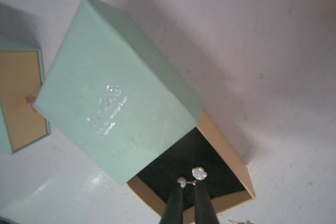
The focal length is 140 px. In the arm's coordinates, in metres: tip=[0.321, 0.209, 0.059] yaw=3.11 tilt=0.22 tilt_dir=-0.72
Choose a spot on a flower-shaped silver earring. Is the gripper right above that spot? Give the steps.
Flower-shaped silver earring: pixel (199, 173)
Going straight down, the gripper lands at: (186, 153)
Gap right in the picture ~ 0.013 m
Gap up in the picture ~ -0.018 m
Picture right, in the arm's axes = (cos(yaw), sin(yaw)) = (cos(3.11), sin(3.11)) = (-1.000, 0.032)
Picture up, in the arm's axes = (-sin(yaw), cos(yaw)) = (-0.032, -1.000)
Move = gap right * picture right + gap up * picture up = 0.013 * (-1.000, 0.032) + (-0.018) * (-0.032, -1.000) = (-0.012, 0.018) m
Target = tip + move = (0.321, 0.209) + (-0.012, 0.018) = (0.309, 0.227) m
Distance to move = sqrt((-0.012)**2 + 0.018**2) = 0.022 m
Lined up (within 0.02 m)? 0.022 >= 0.02, so no
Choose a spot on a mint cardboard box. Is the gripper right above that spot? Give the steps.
Mint cardboard box: pixel (110, 87)
Going straight down, the gripper lands at: (186, 153)
Gap right in the picture ~ -0.048 m
Gap up in the picture ~ 0.061 m
Picture right, in the arm's axes = (cos(yaw), sin(yaw)) = (cos(3.11), sin(3.11)) = (-1.000, 0.032)
Picture up, in the arm's axes = (-sin(yaw), cos(yaw)) = (-0.032, -1.000)
Move = gap right * picture right + gap up * picture up = -0.048 * (-1.000, 0.032) + 0.061 * (-0.032, -1.000) = (0.046, -0.063) m
Target = tip + move = (0.321, 0.209) + (0.046, -0.063) = (0.367, 0.146) m
Distance to move = sqrt(0.046**2 + (-0.063)**2) = 0.078 m
Lined up (within 0.02 m)? 0.078 >= 0.02, so no
